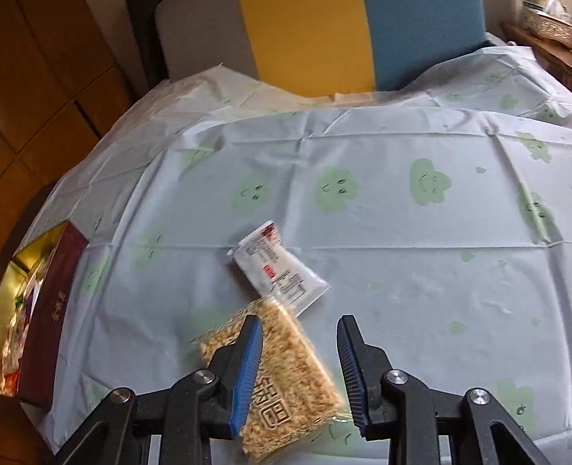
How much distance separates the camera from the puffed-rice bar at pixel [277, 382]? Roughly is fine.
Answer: 163 mm
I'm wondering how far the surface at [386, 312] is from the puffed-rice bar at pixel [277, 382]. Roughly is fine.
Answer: 95 mm
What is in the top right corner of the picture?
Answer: It is a woven basket sitting on a brown wooden surface.
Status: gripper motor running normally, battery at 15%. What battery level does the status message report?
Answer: The battery level is 15%.
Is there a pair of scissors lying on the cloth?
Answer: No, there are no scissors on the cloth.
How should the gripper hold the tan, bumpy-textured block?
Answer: Grip it gently by its sides, since its bumpy surface looks like it could crumble.
